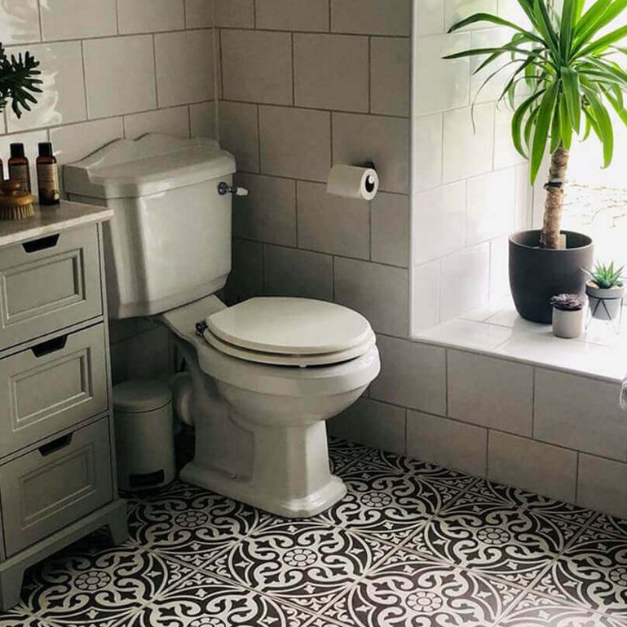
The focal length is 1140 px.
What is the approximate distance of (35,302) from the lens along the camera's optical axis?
8.51ft

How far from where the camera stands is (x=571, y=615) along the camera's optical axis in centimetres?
259

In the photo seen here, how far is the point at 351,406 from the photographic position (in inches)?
134

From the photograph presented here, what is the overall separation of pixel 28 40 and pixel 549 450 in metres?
1.75

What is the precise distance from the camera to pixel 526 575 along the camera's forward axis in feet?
9.07

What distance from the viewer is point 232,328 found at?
2.97 m

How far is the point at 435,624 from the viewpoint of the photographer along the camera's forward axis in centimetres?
258

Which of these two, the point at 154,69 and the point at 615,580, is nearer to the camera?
the point at 615,580

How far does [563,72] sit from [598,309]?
2.29 ft

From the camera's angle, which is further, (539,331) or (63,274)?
(539,331)

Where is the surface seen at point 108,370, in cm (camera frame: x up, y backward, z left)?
(-14, -281, 50)

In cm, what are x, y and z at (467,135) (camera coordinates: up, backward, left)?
(53, -334, -46)

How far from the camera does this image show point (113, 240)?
2939mm

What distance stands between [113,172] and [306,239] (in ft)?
2.15

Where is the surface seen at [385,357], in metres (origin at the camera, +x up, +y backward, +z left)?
(-0.13, -3.34, -0.21)

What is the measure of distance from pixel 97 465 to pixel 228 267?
0.76 metres

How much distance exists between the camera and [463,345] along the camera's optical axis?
10.5ft

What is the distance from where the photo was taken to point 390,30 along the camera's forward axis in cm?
307

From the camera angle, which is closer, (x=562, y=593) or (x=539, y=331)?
(x=562, y=593)

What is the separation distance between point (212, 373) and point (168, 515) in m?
0.42

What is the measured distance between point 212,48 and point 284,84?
0.29 metres
